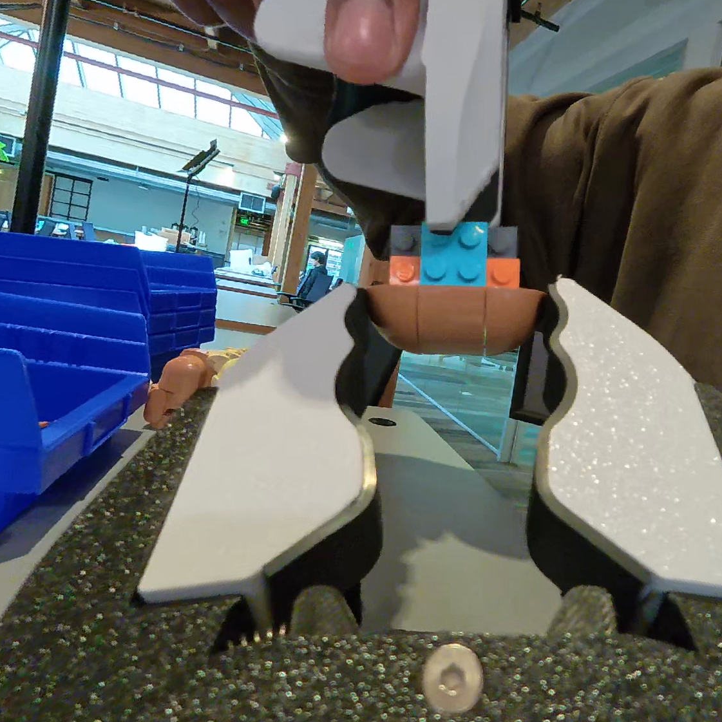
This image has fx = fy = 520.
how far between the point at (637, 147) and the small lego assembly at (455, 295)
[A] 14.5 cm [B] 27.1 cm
B
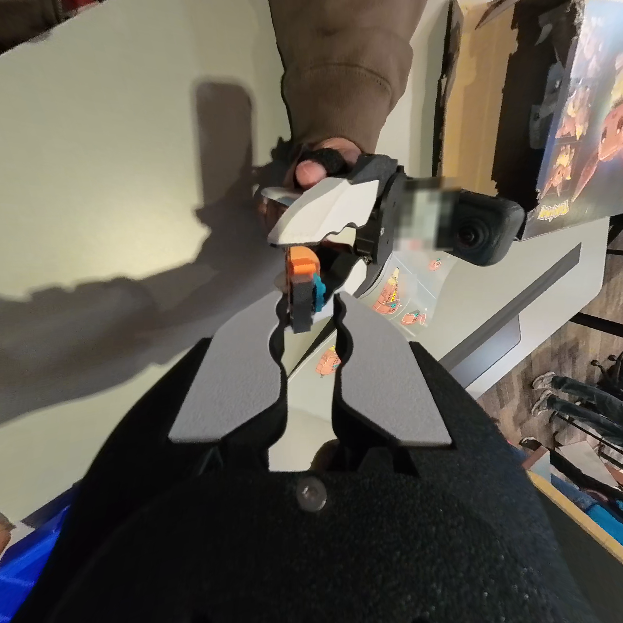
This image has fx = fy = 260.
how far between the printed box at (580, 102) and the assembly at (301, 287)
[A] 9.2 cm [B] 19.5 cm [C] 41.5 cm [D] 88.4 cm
C
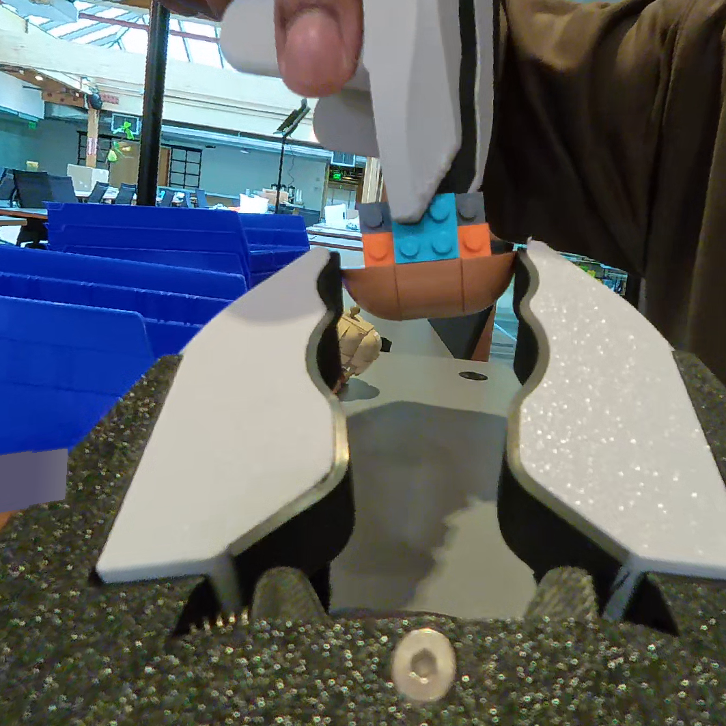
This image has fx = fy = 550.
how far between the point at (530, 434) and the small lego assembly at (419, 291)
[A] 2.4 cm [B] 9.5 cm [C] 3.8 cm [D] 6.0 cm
D
